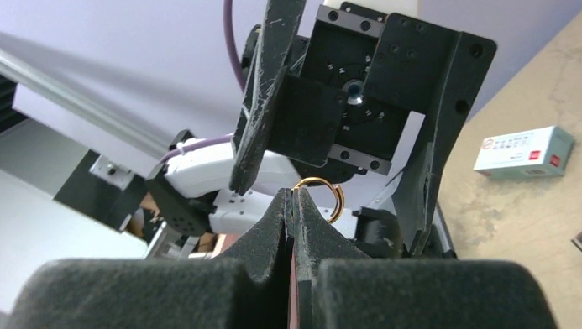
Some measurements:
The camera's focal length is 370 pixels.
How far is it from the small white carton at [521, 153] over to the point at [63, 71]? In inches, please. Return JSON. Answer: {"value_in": 32.9}
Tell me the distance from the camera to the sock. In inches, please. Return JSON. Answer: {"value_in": null}
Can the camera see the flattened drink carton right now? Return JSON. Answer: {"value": false}
